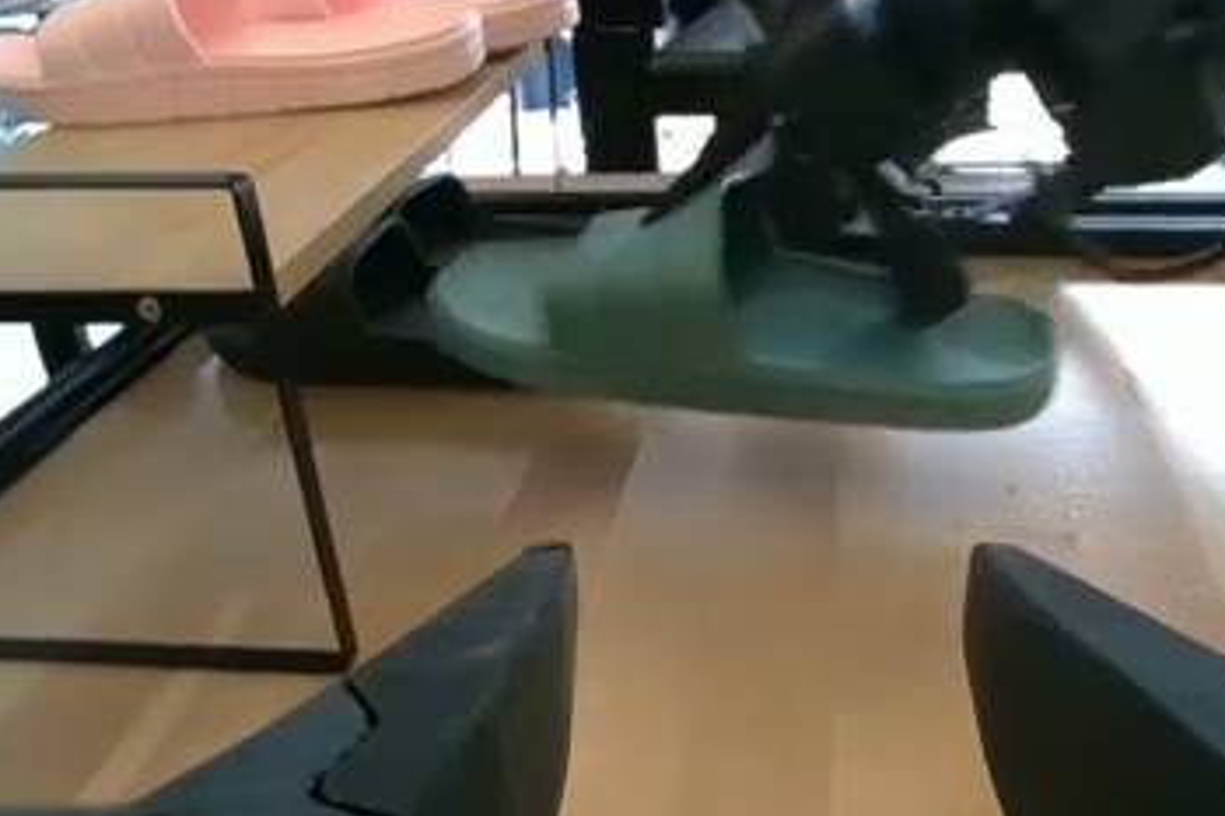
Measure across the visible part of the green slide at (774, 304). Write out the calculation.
Actual span ≈ 25.4 cm
Edges: (441, 271), (1051, 332)
Span in pixels = √((1051 − 441)² + (332 − 271)²) = 613 px
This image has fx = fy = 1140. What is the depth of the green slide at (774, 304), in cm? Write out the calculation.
Distance from the camera = focal length × actual span ÷ span in pixels = 1140 × 25.4 ÷ 613 = 47.2 cm
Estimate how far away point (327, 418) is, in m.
0.572
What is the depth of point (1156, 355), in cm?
59.1
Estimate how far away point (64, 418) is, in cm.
56.9
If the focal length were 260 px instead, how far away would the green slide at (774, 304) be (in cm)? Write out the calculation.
Distance from the camera = focal length × actual span ÷ span in pixels = 260 × 25.4 ÷ 613 = 10.8 cm
